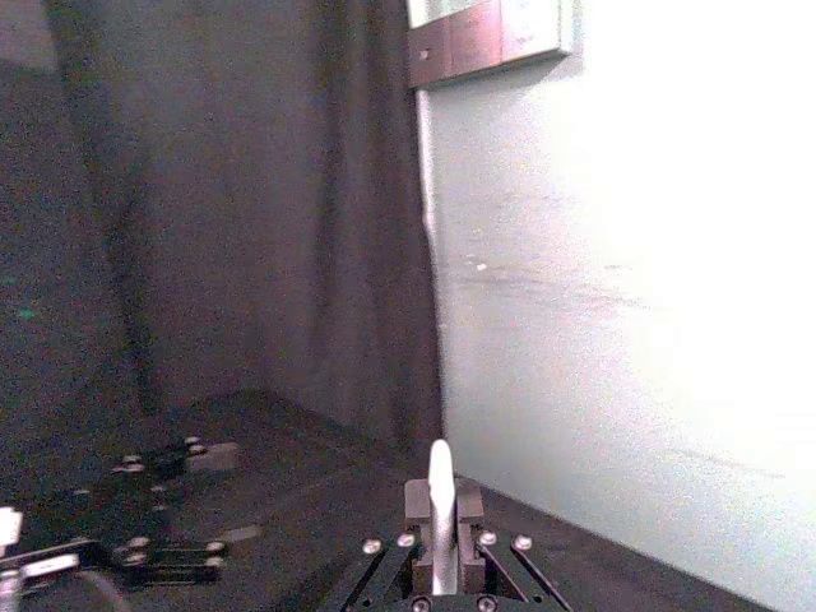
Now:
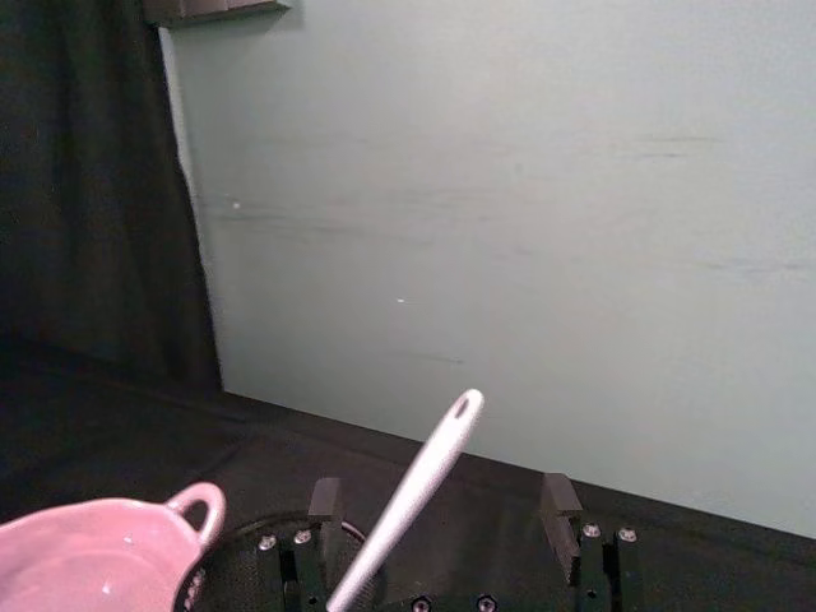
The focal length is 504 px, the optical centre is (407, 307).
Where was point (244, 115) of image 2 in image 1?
[499, 173]
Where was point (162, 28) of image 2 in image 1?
[421, 91]
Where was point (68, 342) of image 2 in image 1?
[310, 399]
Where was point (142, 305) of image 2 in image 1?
[377, 366]
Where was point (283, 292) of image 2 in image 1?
[527, 363]
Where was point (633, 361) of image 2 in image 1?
out of view
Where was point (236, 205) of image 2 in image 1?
[481, 267]
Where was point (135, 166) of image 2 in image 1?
[385, 227]
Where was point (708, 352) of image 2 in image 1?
out of view
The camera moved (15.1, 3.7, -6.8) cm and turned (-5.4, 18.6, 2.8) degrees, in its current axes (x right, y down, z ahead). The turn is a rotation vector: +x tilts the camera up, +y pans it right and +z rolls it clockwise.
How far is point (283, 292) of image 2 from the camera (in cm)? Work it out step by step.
Match in image 1: (527, 363)
Lens distortion: small
Corrected for the turn = (527, 363) rotated by (5.4, -18.6, -2.8) degrees = (362, 312)
Shift in x = 362 - 283 = 79 px
Pixels from centre = 362 - 407 = -45 px
Depth = (focal length * move right - pixels from centre * move ahead) / shift = (504 * 15.1 - (-45) * (-6.8)) / 79 = (7610.4 - 306) / 79 = 7304.4 / 79 = 92.5 cm
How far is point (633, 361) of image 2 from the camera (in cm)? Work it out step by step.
Match in image 1: out of view, so can't triangulate
Depth by eye ~ 68.8 cm
